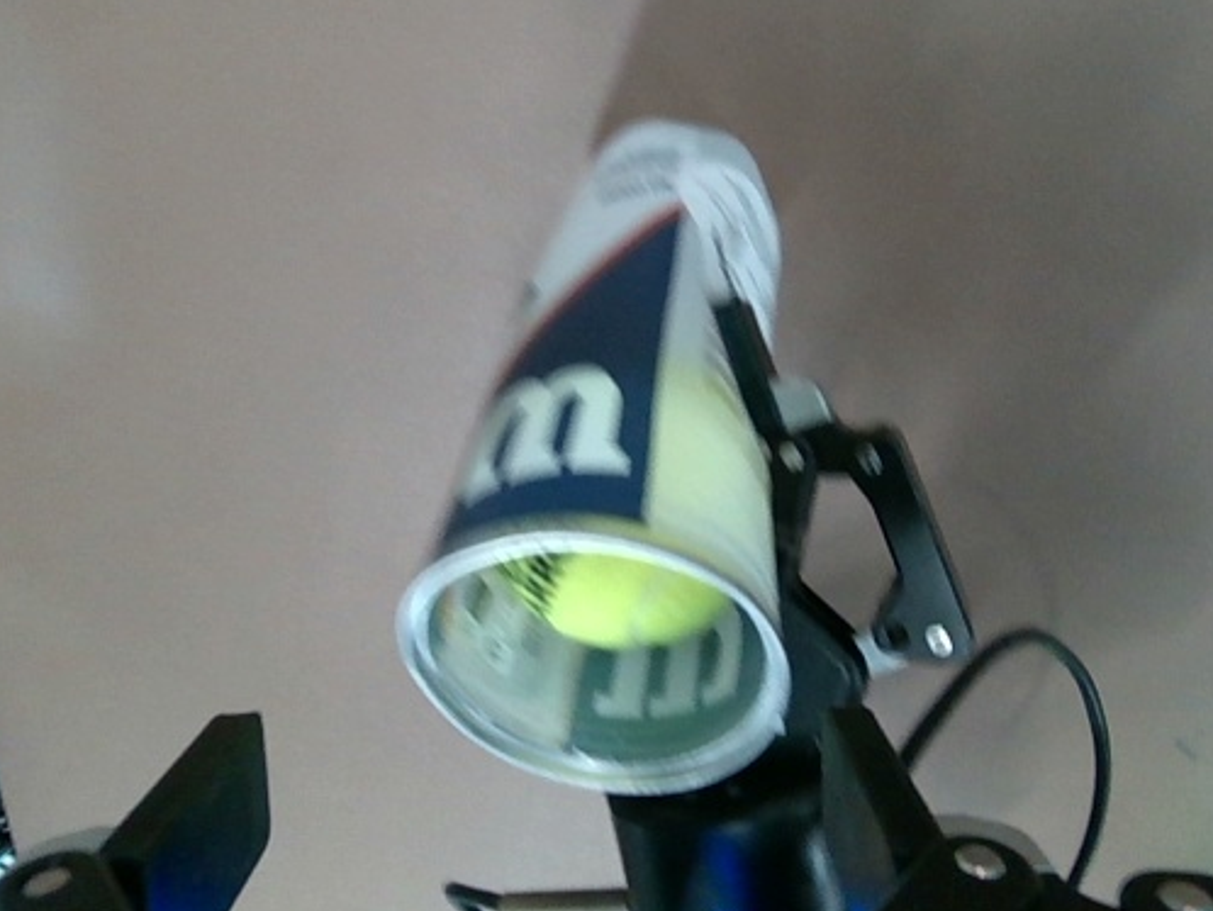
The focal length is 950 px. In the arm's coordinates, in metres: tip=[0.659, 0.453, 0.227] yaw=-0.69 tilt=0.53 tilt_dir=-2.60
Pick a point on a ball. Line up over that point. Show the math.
Ball: pixel (597, 595)
Going straight down, the gripper lands at: (592, 543)
Gap right in the picture ≈ 0.001 m
Gap up in the picture ≈ -0.016 m
Picture right, in the arm's axes = (cos(yaw), sin(yaw)) = (cos(-0.69), sin(-0.69)) = (0.771, -0.637)
Picture up, in the arm's axes = (-sin(yaw), cos(yaw)) = (0.637, 0.771)
Move = gap right * picture right + gap up * picture up = 0.001 * (0.771, -0.637) + (-0.016) * (0.637, 0.771) = (-0.009, -0.013) m
Target = tip + move = (0.659, 0.453) + (-0.009, -0.013) = (0.650, 0.440) m
Distance to move = sqrt((-0.009)^2 + (-0.013)^2) = 0.016 m
Lined up before moving (within 0.02 m)? 0.016 < 0.02, so yes
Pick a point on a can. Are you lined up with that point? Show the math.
Can: pixel (578, 427)
Going straight down, the gripper lands at: (592, 543)
Gap right in the picture ≈ -0.004 m
Gap up in the picture ≈ 0.024 m
Picture right, in the arm's axes = (cos(yaw), sin(yaw)) = (cos(-0.69), sin(-0.69)) = (0.771, -0.637)
Picture up, in the arm's axes = (-sin(yaw), cos(yaw)) = (0.637, 0.771)
Move = gap right * picture right + gap up * picture up = -0.004 * (0.771, -0.637) + 0.024 * (0.637, 0.771) = (0.012, 0.021) m
Target = tip + move = (0.659, 0.453) + (0.012, 0.021) = (0.671, 0.474) m
Distance to move = sqrt(0.012^2 + 0.021^2) = 0.024 m
Lined up (within 0.02 m)? 0.024 >= 0.02, so no
